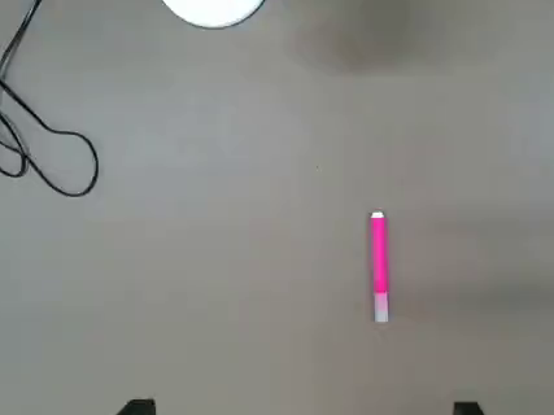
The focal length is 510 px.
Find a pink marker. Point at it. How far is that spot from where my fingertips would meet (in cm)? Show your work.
Where the fingertips would meet: pixel (307, 409), depth ≈ 15.6 cm
Pink marker: pixel (376, 222), depth ≈ 59.8 cm
Forward = object depth - fingertip depth = 59.8 - 15.6 = 44.2 cm
Right of the fingertips ≈ 5.8 cm
Down from the fingertips ≈ -7.8 cm
Distance = sqrt(forward^2 + right^2 + down^2) = sqrt(44.2^2 + 5.8^2 + (-7.8)^2) = 45.3 cm
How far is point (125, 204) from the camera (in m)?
0.609
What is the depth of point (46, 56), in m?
0.587
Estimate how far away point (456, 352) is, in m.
0.625
